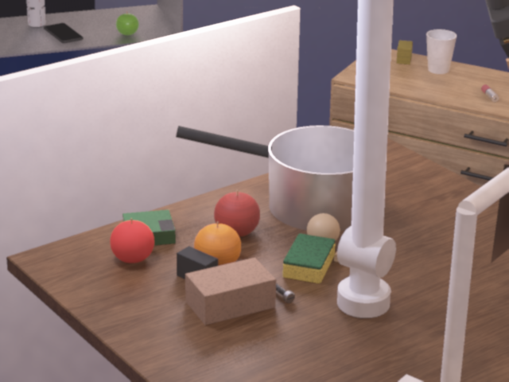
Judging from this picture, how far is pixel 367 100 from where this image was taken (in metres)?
1.969

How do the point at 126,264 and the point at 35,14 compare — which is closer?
the point at 126,264

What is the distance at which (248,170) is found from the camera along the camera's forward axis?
2.967 m

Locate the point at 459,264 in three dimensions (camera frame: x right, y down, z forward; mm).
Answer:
(274, 98, 1813)

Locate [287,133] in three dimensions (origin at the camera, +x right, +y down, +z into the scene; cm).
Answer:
(6.0, -10.6, 247.9)

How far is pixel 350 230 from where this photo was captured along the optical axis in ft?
6.950

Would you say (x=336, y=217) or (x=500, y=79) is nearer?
(x=336, y=217)

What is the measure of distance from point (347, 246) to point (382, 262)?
5.8 centimetres

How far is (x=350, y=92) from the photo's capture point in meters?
3.577

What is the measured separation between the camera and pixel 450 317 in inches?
73.02

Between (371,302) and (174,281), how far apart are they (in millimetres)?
334

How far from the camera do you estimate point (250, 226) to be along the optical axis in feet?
7.644

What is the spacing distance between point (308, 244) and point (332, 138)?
305mm

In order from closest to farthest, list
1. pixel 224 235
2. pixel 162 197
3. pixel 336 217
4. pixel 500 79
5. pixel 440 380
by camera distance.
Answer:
pixel 440 380
pixel 224 235
pixel 336 217
pixel 162 197
pixel 500 79

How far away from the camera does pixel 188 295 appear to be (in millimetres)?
2150

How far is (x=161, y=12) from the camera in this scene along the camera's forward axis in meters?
4.271

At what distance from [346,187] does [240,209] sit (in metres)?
0.189

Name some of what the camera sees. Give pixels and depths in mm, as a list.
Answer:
- sponge [308,258]: 2234 mm
- pot [295,185]: 2355 mm
